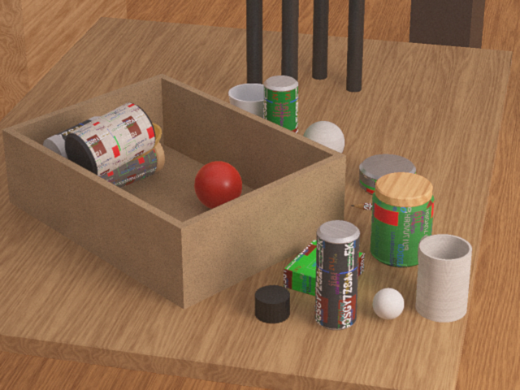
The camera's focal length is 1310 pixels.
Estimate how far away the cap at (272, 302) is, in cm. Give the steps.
Actual span ≈ 5.0 cm
Edge pixels: (272, 285), (272, 322)
Span in the image = 322 − 285 = 37 px
Depth = focal length × actual span ÷ span in the image = 1310 × 5.0 ÷ 37 = 177.0 cm
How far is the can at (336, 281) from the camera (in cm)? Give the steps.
Actual span ≈ 14.0 cm
Edge pixels: (336, 330), (338, 220)
Span in the image = √((338 − 336)² + (330 − 220)²) = 110 px
Depth = focal length × actual span ÷ span in the image = 1310 × 14.0 ÷ 110 = 166.7 cm
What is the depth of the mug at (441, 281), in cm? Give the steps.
Actual span ≈ 11.0 cm
Edge pixels: (438, 321), (446, 235)
Span in the image = √((446 − 438)² + (321 − 235)²) = 86 px
Depth = focal length × actual span ÷ span in the image = 1310 × 11.0 ÷ 86 = 167.6 cm
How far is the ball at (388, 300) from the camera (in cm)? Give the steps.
Actual span ≈ 3.8 cm
Edge pixels: (388, 288), (388, 318)
Span in the image = 318 − 288 = 30 px
Depth = focal length × actual span ÷ span in the image = 1310 × 3.8 ÷ 30 = 165.9 cm
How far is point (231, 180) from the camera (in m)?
1.891
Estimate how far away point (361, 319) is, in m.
1.677
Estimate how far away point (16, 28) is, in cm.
331.1
